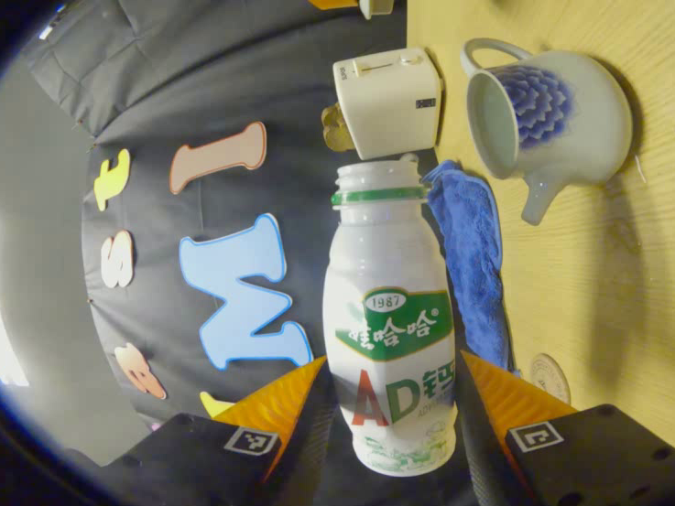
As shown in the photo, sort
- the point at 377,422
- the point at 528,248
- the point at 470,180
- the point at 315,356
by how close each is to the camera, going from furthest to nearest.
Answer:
the point at 315,356 > the point at 470,180 > the point at 528,248 > the point at 377,422

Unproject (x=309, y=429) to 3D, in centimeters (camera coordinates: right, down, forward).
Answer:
(-1.3, 7.1, 8.5)

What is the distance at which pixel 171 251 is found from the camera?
64.6 cm

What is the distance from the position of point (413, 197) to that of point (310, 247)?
46.4cm

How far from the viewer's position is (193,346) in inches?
24.58

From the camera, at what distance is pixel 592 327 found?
163 millimetres

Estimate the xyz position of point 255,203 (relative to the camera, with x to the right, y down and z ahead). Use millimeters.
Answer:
(-179, -116, 597)

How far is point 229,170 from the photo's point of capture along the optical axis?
24.56 inches

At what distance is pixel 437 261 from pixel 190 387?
2.652 ft

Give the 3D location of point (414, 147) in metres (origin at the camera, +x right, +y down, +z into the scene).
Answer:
(0.135, -0.216, 0.477)

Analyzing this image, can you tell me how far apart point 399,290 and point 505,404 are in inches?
2.56

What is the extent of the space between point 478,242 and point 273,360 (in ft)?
1.57

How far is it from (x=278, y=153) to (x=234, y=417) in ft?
2.00

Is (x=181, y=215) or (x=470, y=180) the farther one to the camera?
(x=181, y=215)

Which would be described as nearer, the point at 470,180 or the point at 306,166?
the point at 470,180

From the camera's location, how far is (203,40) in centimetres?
51.5

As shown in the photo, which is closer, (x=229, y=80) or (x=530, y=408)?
(x=530, y=408)

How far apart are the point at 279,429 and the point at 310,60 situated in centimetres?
75.8

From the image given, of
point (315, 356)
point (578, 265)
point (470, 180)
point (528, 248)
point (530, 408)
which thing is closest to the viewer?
point (530, 408)

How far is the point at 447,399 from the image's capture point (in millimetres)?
109

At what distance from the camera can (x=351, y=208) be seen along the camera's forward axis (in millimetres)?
107

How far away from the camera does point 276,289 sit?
0.57 m

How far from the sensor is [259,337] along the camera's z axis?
577 mm
